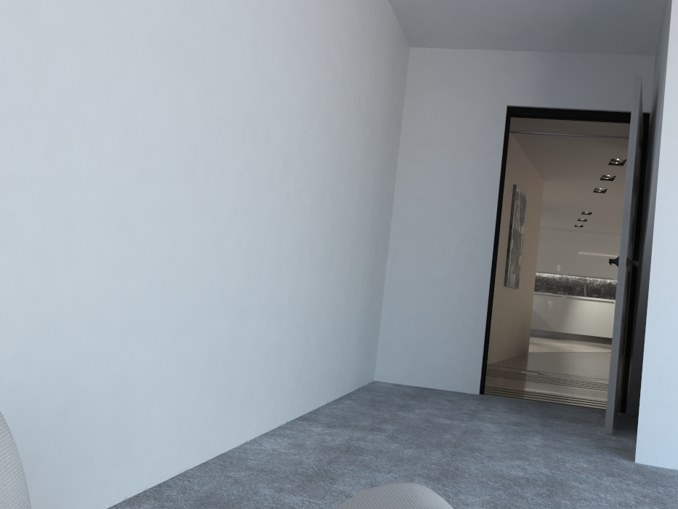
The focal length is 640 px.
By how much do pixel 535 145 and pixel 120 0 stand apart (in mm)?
6145

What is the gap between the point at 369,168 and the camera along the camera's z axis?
4002 mm

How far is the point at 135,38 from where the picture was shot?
1.73 metres

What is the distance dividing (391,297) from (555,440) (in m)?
1.82

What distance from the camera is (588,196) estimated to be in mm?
9820

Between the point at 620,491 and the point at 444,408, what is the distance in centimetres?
153

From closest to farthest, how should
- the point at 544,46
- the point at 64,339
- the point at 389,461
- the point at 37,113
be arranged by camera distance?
the point at 37,113 < the point at 64,339 < the point at 389,461 < the point at 544,46

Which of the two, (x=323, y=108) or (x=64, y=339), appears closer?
(x=64, y=339)

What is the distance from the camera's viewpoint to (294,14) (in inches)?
106

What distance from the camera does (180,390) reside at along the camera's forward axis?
2.10m

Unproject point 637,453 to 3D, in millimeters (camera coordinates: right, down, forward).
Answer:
(1352, 905, 2768)

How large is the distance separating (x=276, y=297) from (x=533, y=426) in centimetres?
167

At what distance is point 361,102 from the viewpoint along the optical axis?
371cm

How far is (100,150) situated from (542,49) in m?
3.67

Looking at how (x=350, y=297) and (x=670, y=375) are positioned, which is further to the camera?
(x=350, y=297)

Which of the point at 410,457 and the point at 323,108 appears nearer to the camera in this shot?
the point at 410,457

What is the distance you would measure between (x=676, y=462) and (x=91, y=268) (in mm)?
2509

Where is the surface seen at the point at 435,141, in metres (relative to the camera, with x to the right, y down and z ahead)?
(0.71, -0.84, 4.67)

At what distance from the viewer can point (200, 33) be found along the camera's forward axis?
6.61ft

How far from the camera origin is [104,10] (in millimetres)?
1607

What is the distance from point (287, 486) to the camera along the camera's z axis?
2.10 m

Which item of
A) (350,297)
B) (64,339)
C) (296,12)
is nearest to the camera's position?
(64,339)

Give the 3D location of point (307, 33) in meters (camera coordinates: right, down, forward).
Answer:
(-0.13, -0.97, 2.83)
